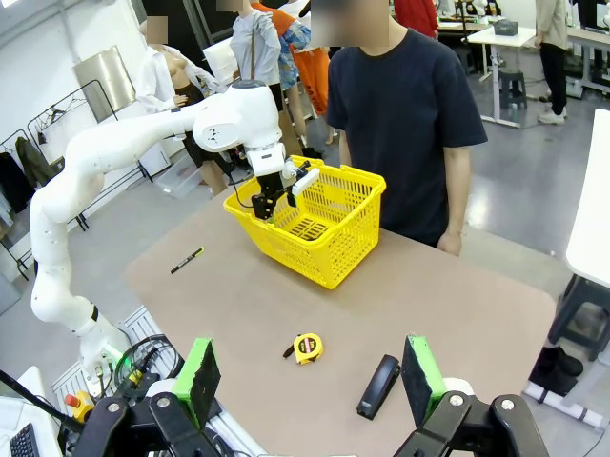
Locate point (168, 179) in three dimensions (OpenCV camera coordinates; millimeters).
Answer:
(-1570, -662, 3723)

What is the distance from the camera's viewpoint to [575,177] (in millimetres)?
2122

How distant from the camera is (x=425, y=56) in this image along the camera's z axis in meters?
0.709

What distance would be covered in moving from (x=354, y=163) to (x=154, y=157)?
3854 mm

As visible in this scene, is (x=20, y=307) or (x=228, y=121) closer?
(x=228, y=121)

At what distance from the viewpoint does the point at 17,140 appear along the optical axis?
2.781 meters

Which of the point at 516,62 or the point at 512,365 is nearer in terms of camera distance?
the point at 512,365

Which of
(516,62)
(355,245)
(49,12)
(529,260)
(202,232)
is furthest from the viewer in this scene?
(516,62)

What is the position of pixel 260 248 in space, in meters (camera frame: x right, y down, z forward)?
(-0.128, 0.034, 0.993)

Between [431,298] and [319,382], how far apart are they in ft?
0.974

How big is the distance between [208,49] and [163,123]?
8.370 feet

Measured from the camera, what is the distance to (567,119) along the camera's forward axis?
2.746m

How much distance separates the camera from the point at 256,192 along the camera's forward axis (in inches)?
36.45

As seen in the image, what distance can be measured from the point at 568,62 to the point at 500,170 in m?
2.016

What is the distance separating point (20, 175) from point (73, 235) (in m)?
1.042

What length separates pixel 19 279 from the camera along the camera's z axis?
329.9cm

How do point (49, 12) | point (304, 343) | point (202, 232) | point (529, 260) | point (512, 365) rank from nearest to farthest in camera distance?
point (512, 365) < point (304, 343) < point (202, 232) < point (529, 260) < point (49, 12)

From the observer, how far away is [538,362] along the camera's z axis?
1201 mm

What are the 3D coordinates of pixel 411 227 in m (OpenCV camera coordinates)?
(0.321, -0.030, 1.011)

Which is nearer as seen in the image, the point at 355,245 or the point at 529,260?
the point at 355,245

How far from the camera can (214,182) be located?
2755 millimetres

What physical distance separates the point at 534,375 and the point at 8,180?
4.873 m

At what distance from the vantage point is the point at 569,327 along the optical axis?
131.2cm
